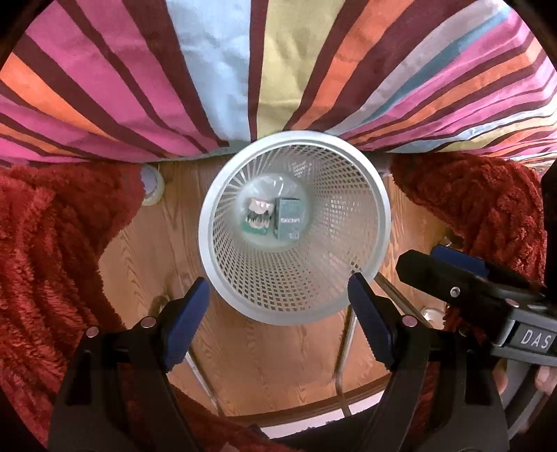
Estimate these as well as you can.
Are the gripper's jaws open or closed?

They are open

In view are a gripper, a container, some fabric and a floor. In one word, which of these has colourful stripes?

Fabric

Of the two, the spot at pixel column 355, row 111 and the point at column 256, row 217, which one is farther back?

The point at column 256, row 217.

How far is the point at column 289, row 219 away from the point at column 256, row 217, in millimetres?

68 millimetres.

Is the spot at pixel column 330, row 380 nearer to the camera than the point at column 289, row 219, or the other way round?

The point at column 289, row 219.

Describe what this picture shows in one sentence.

A black gripper is held above a round white mesh container with a few small items inside, surrounded by shaggy red material and multicoloured cloth.

Say the depth of the spot at pixel column 275, row 387. Report lengths in millimetres.

604 millimetres.

